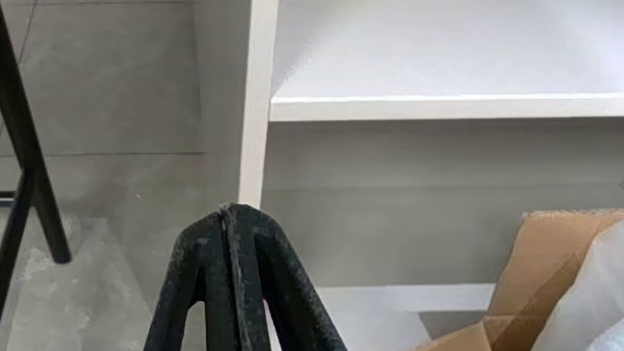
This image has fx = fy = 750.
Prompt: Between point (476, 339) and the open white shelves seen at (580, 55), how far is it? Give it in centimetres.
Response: 26.2 cm

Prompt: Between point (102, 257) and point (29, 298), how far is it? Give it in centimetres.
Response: 12.5 cm

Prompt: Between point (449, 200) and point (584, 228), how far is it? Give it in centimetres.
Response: 38.7 cm

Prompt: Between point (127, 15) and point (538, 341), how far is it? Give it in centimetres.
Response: 126.1 cm

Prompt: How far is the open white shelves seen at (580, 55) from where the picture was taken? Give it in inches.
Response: 25.7 in

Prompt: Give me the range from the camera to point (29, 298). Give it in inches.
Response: 38.4 in

